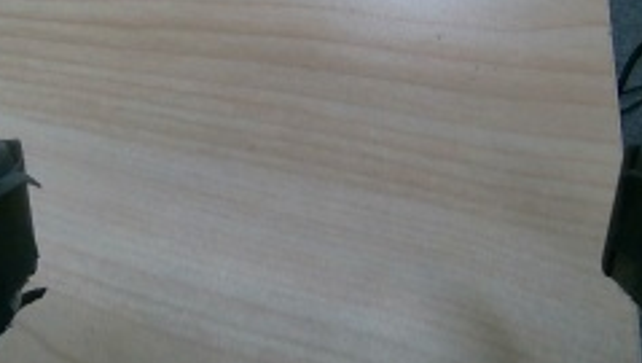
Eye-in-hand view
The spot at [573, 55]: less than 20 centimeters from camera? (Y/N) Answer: Y
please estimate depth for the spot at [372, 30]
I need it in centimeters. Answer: 15.3 centimeters
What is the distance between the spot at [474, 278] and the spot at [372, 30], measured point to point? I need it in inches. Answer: 2.7 inches
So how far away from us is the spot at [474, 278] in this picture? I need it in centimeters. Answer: 12.4 centimeters
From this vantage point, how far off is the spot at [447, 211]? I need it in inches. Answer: 5.1 inches
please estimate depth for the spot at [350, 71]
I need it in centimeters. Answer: 14.6 centimeters
